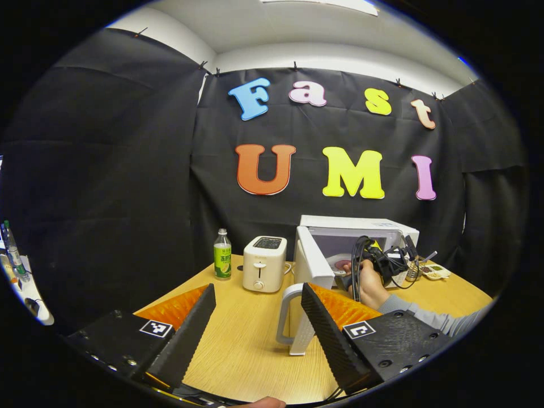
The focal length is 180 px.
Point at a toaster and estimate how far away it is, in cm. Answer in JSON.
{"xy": [265, 251], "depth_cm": 51.4}
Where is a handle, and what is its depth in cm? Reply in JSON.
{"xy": [288, 298], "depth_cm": 21.8}
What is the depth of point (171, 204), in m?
0.851
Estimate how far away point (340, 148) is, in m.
0.860
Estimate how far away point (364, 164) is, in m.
0.836
